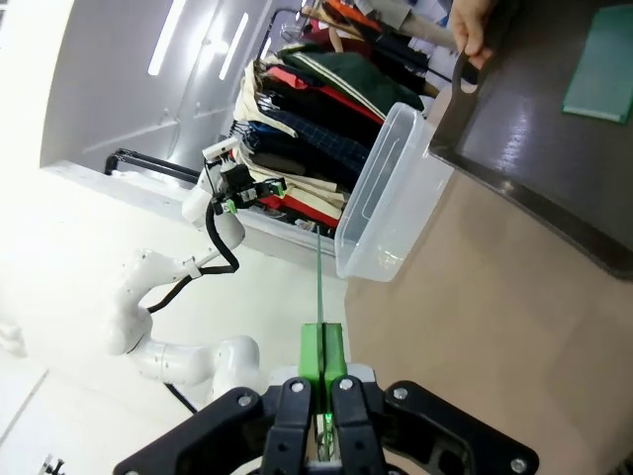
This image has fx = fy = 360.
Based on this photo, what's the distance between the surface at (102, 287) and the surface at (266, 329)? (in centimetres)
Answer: They're about 111.8 centimetres apart.
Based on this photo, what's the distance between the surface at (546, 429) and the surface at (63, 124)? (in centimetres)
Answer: They're about 257.2 centimetres apart.
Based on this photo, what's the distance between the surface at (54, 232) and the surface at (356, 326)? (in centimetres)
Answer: They're about 210.4 centimetres apart.
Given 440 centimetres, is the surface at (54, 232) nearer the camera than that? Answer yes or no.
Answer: Yes.
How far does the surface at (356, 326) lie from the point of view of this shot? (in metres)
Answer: It's roughly 0.776 metres from the lens.
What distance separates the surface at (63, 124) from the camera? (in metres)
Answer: Approximately 1.790 metres.
